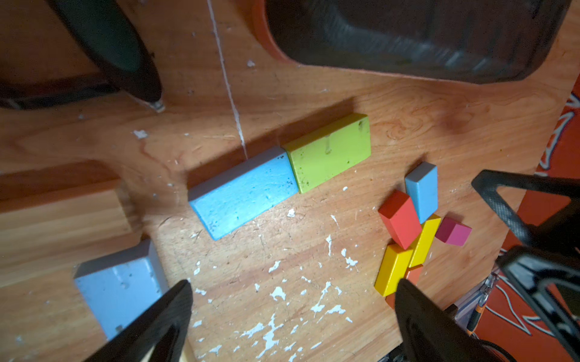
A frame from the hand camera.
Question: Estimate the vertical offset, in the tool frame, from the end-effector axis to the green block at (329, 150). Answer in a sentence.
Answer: It's 42 mm up.

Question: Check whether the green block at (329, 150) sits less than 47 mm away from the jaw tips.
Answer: No.

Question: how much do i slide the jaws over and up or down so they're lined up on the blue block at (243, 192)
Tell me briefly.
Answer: 28 mm left and 29 mm up, roughly.

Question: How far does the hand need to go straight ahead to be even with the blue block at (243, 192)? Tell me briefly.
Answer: About 35 mm, forward only.

